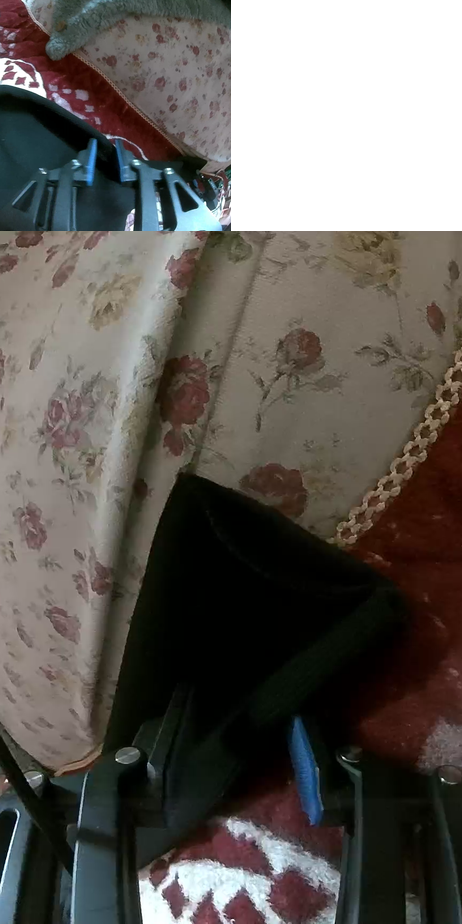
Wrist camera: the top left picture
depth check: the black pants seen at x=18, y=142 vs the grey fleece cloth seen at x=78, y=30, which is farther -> the grey fleece cloth
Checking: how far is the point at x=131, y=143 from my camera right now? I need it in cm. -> approx. 20.0 centimetres
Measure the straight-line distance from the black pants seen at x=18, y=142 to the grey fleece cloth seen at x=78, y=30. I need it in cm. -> approx. 20.8 centimetres
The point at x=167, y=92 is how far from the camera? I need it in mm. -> approx. 223 millimetres
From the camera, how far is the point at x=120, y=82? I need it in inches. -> approx. 8.9 inches
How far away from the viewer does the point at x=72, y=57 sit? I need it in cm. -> approx. 19.9 centimetres
